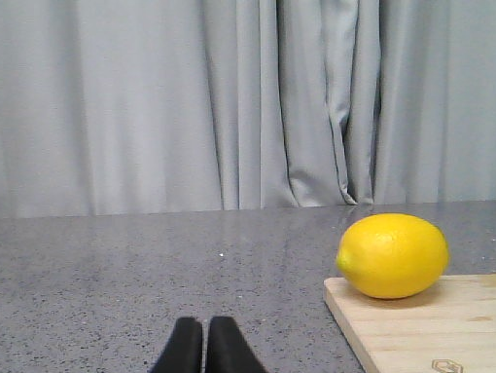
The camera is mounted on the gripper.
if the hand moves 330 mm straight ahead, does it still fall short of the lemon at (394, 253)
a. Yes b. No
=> b
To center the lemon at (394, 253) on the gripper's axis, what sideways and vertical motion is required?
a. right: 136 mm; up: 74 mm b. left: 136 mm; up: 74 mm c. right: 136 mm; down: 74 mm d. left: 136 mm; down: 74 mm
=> c
